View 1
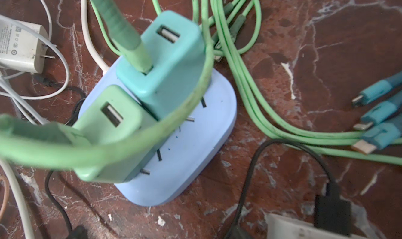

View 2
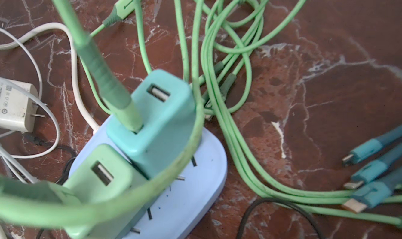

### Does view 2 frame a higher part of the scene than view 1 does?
yes

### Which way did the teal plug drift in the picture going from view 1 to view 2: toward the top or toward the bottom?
toward the bottom

